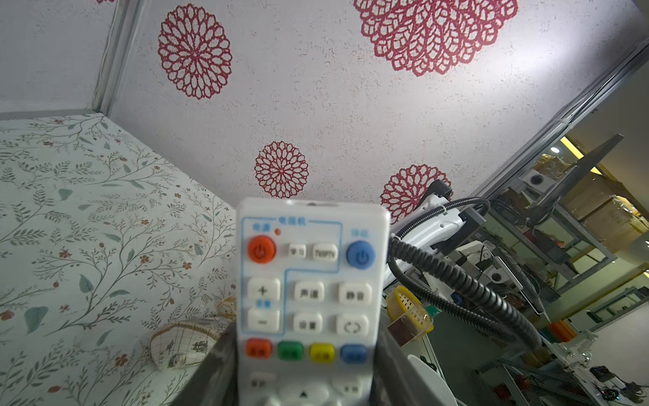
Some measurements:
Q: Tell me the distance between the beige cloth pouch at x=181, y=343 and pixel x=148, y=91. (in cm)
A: Roughly 66cm.
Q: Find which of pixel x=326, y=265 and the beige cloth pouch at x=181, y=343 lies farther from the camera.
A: The beige cloth pouch at x=181, y=343.
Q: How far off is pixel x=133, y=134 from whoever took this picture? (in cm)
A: Roughly 68cm.
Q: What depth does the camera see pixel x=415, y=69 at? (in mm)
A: Roughly 584mm.
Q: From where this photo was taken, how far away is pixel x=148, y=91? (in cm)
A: Roughly 63cm.
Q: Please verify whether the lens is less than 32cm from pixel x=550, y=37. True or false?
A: False.
